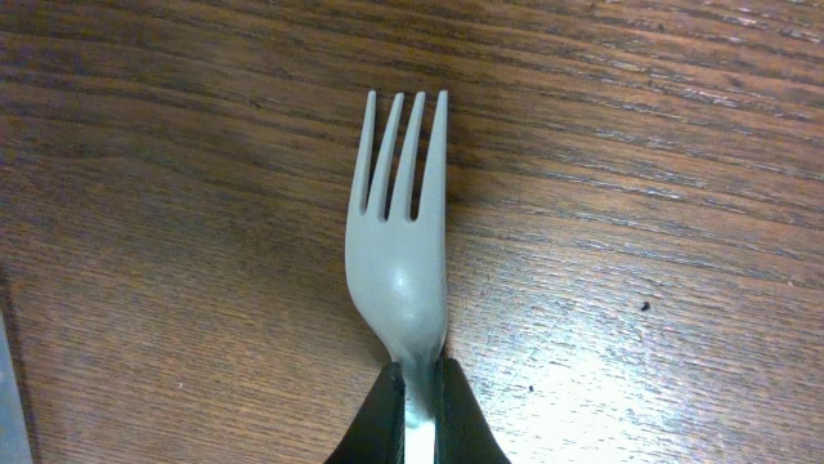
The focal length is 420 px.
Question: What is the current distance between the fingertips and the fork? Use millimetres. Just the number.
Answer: 31

